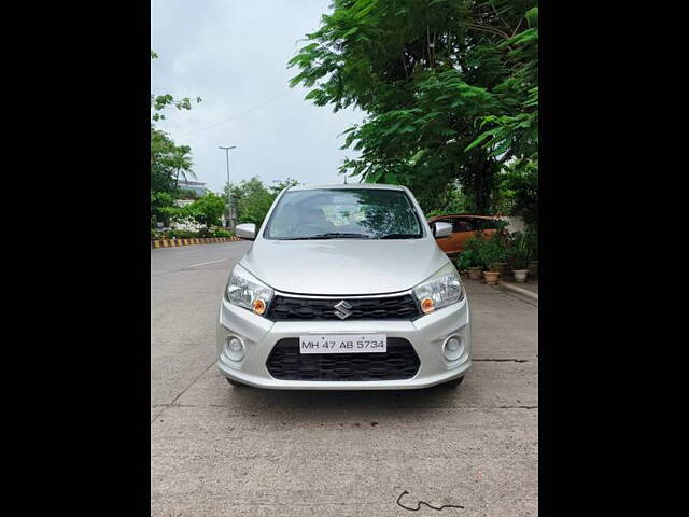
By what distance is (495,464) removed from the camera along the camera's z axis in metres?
2.29

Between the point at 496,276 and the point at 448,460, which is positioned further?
the point at 496,276

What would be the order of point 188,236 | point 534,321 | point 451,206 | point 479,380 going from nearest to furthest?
point 479,380
point 534,321
point 451,206
point 188,236

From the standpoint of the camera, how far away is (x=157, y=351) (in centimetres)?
454

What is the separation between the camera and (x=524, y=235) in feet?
31.1

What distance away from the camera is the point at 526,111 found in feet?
19.4

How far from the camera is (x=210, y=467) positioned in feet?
7.59

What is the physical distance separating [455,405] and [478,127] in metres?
5.47

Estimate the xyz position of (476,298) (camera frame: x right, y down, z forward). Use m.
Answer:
(2.09, 0.64, 7.20)

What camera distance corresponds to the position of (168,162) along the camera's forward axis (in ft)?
94.2

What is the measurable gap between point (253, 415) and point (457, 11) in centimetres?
710

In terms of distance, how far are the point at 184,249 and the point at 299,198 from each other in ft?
73.6

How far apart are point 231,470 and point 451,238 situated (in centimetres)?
951

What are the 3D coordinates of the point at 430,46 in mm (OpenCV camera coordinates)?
(1569, -3879, 8344)

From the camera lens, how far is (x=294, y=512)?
1942 millimetres

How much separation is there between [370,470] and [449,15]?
745cm

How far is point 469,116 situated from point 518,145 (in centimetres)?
158

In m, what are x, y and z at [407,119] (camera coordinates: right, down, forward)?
(1.00, -2.21, 7.23)

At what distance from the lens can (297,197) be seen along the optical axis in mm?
4145

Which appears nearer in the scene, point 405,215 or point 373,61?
point 405,215

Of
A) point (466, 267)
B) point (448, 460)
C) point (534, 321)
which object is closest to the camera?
point (448, 460)

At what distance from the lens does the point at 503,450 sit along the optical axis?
243 centimetres

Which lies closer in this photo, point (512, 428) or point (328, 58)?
point (512, 428)
